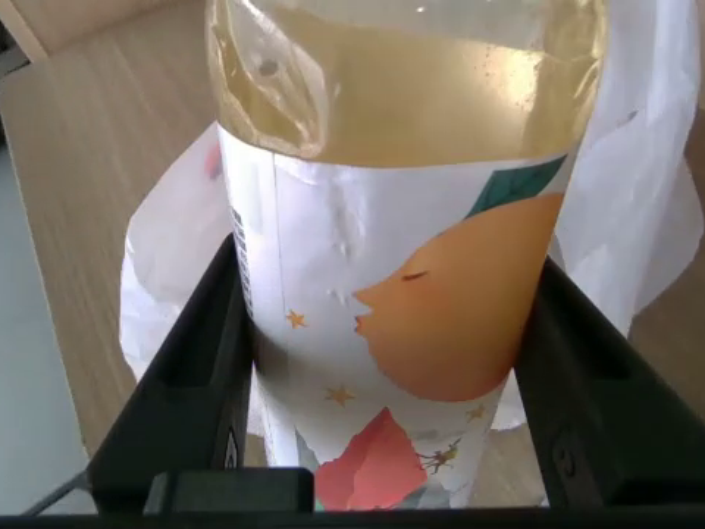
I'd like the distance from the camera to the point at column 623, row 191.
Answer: 9.0 inches.
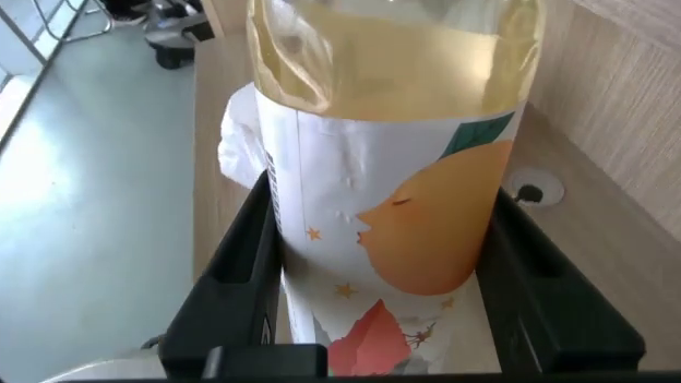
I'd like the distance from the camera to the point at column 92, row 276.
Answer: 50.1 inches.
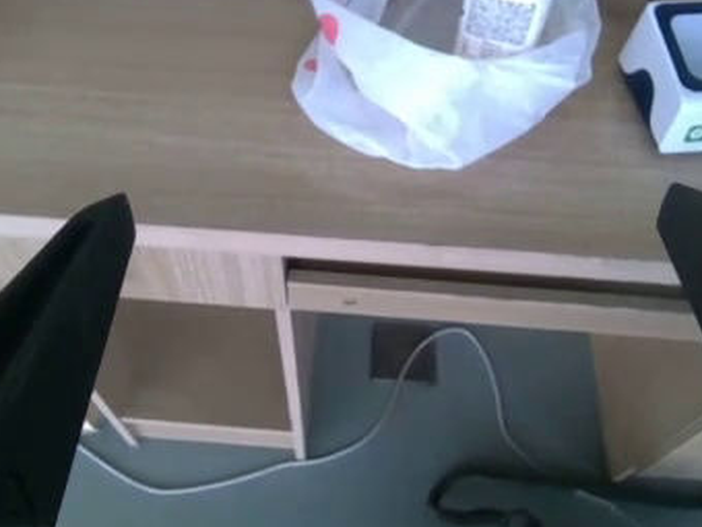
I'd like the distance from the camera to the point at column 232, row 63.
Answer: 22.8 inches.
